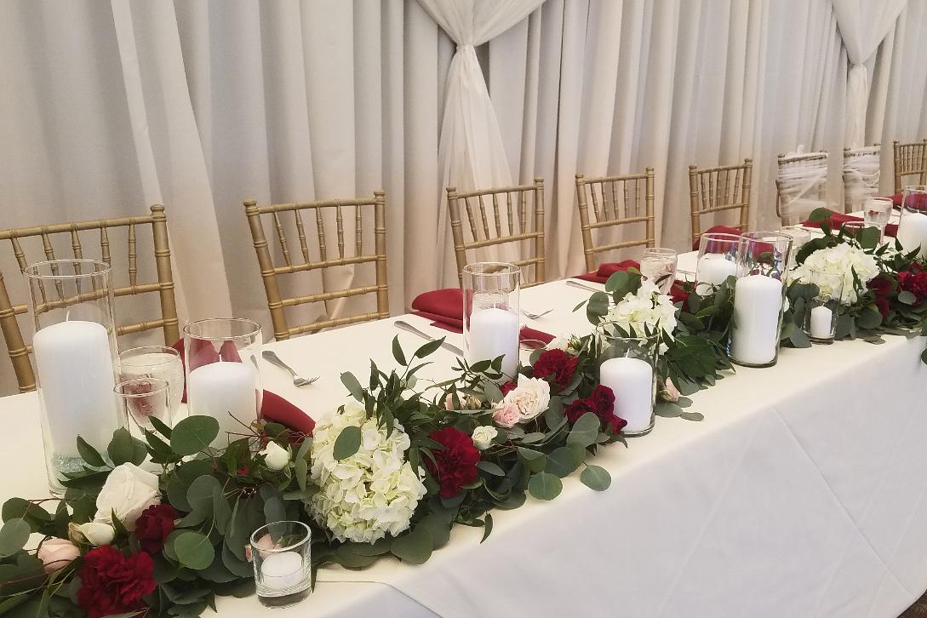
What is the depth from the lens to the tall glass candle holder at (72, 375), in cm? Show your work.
Opposite edges: (41, 261), (62, 491)
True span across the view ~ 24.4 cm
Span in pixels = sqrt((62 - 41)**2 + (491 - 261)**2) = 231 px
Focal length ~ 760 px
Depth = focal length * true span / span in pixels = 760 * 24.4 / 231 = 80.3 cm
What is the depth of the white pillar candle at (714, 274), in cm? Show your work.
Opposite edges: (708, 253), (708, 294)
True span across the view ~ 7.0 cm
Span in pixels = 294 - 253 = 41 px
Depth = focal length * true span / span in pixels = 760 * 7.0 / 41 = 129.8 cm
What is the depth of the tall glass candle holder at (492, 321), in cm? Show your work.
Opposite edges: (506, 262), (506, 376)
True span across the view ~ 15.4 cm
Span in pixels = 376 - 262 = 114 px
Depth = focal length * true span / span in pixels = 760 * 15.4 / 114 = 102.7 cm
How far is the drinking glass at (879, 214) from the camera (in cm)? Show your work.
Opposite edges: (883, 198), (883, 235)
True span across the view ~ 8.9 cm
Span in pixels = 235 - 198 = 37 px
Depth = focal length * true span / span in pixels = 760 * 8.9 / 37 = 182.8 cm
